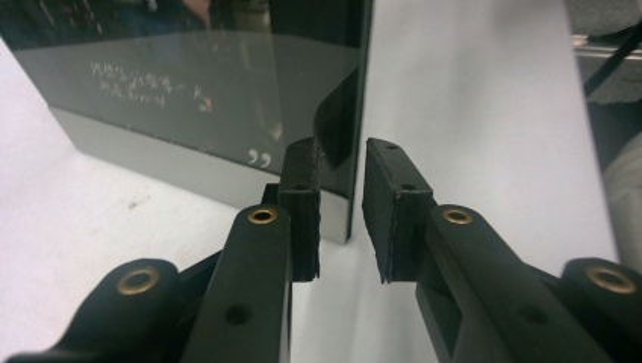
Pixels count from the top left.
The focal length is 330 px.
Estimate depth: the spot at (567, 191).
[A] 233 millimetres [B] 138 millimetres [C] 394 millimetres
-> [B] 138 millimetres
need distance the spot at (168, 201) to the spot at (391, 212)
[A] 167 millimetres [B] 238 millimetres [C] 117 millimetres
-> [C] 117 millimetres
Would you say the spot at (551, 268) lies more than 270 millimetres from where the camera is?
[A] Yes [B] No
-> [B] No
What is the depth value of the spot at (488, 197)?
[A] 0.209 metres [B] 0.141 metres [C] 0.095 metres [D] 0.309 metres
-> [B] 0.141 metres
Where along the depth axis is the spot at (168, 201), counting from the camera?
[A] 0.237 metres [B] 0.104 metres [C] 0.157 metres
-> [C] 0.157 metres
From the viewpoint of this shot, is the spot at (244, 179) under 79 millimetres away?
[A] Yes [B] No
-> [B] No
